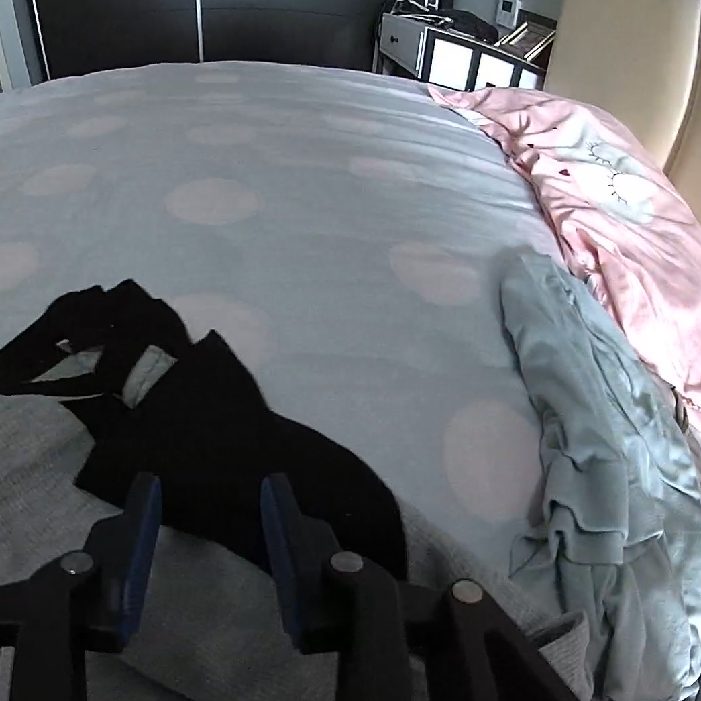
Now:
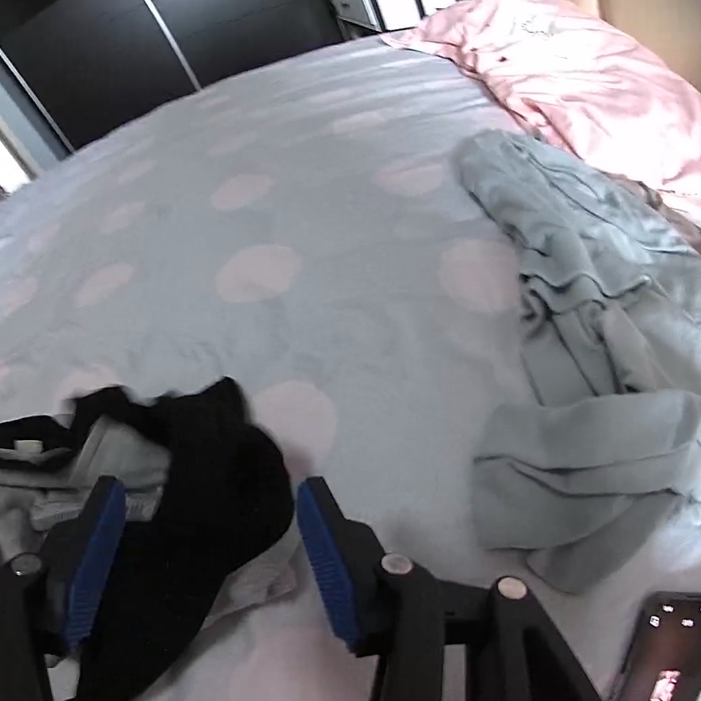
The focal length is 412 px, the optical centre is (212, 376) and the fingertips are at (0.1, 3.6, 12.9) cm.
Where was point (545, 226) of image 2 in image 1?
[596, 441]
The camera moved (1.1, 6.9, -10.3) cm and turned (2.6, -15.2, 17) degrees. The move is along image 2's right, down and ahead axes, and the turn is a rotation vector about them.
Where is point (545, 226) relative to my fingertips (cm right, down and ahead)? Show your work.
Match in image 1: (596, 441)
Lens distortion: too large to triangulate
Depth ≈ 18.2 cm
Right of the camera ≈ 20.9 cm
Down from the camera ≈ -9.4 cm
From the fingertips = (right, down, depth) - fingertips = (20.9, -9.4, 18.2) - (0.1, 3.6, 12.9) = (20.8, -13.0, 5.3) cm
Between the fingers? no
